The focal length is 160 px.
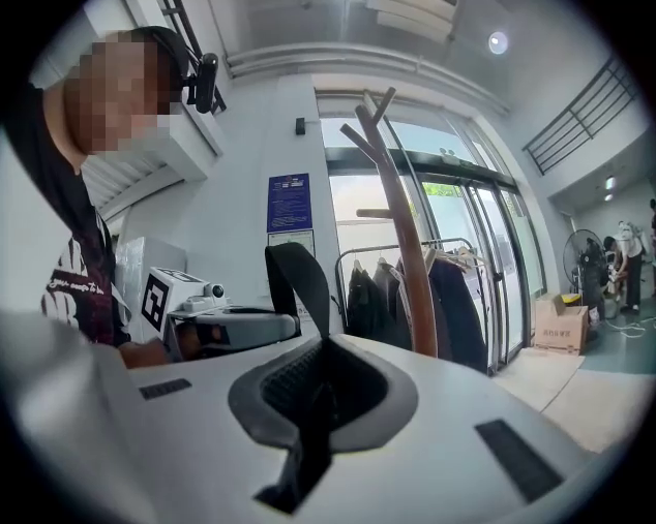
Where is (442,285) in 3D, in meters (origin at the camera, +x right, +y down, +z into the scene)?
(0.587, 0.124, 0.693)

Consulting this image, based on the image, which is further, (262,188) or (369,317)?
(262,188)

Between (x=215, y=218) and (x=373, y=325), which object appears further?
(x=215, y=218)

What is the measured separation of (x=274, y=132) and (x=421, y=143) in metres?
1.949

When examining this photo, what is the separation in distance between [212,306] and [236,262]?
34.73 inches

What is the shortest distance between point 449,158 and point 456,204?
2.079 ft

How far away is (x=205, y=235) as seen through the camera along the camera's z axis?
0.972 meters

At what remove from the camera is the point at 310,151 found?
1109mm

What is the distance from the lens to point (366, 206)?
1418 mm

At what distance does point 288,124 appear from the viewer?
1.186 m

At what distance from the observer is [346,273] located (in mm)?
954

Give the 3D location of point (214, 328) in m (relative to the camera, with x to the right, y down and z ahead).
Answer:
(-0.124, 0.073, 0.142)

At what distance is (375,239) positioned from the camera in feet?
4.396

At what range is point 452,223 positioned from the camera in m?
1.421

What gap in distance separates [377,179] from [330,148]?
23.22 inches

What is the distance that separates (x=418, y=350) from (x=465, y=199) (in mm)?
2209

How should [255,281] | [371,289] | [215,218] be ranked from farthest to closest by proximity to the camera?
[215,218] > [255,281] > [371,289]

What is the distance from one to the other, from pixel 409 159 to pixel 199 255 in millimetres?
2197

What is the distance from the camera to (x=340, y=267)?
92.6cm

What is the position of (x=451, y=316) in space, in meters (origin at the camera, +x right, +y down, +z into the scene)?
(0.608, 0.272, 0.629)

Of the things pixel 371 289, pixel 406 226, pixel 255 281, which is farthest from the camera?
pixel 255 281

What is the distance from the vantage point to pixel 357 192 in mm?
1444
